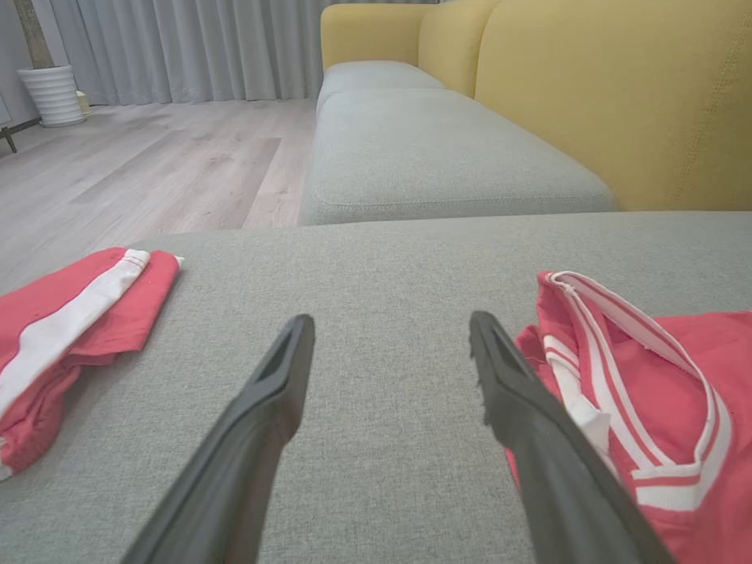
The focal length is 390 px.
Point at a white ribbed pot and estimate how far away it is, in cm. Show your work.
Location: (52, 93)
Endpoints: (33, 101), (75, 88)
Size in the image = sqrt((75 - 33)**2 + (101 - 88)**2) = 44 px
Real size ~ 28.1 cm
Distance = focal length * real size / size in the image = 390 * 28.1 / 44 = 249.1 cm
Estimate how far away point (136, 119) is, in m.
2.769
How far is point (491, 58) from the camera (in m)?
1.344
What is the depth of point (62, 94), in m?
2.587
